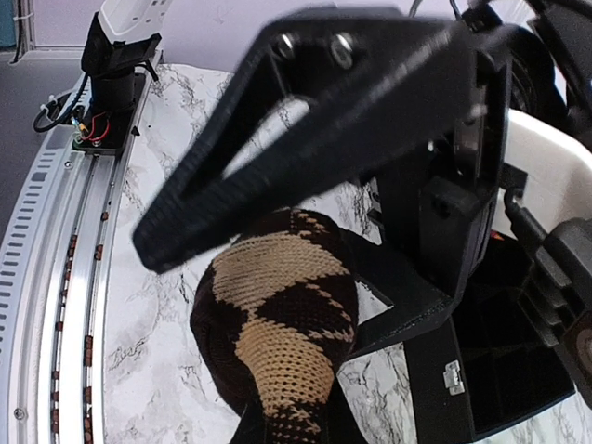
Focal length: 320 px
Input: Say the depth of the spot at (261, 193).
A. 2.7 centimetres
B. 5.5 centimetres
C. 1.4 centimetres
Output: B. 5.5 centimetres
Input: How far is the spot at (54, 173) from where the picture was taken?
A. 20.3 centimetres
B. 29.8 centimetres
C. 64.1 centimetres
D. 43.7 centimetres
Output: B. 29.8 centimetres
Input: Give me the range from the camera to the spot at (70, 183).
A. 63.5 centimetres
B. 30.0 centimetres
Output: B. 30.0 centimetres
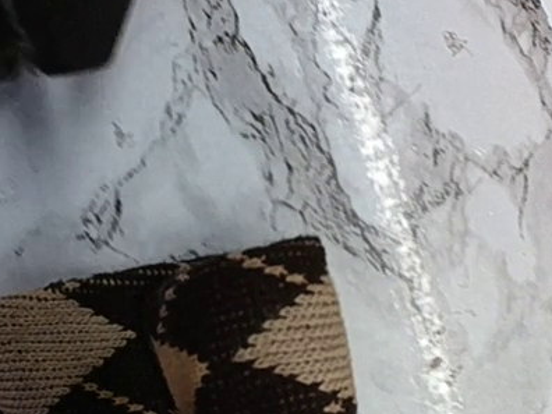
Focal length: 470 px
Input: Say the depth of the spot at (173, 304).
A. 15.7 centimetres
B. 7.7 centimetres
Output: B. 7.7 centimetres
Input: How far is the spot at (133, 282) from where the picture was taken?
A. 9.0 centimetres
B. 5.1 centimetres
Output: A. 9.0 centimetres
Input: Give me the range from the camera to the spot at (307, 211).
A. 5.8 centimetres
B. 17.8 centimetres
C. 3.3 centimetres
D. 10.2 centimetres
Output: D. 10.2 centimetres
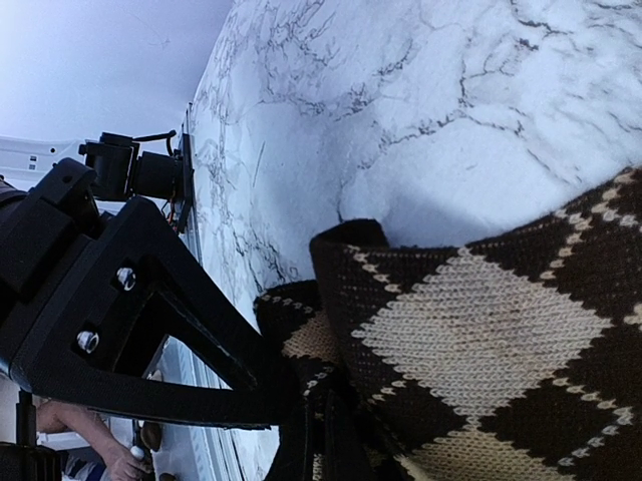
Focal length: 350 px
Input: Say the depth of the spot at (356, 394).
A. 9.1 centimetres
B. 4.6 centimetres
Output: A. 9.1 centimetres
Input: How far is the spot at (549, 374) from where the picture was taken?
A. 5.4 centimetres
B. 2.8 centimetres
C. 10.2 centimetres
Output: A. 5.4 centimetres
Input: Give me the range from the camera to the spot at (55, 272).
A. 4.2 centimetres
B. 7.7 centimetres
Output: B. 7.7 centimetres
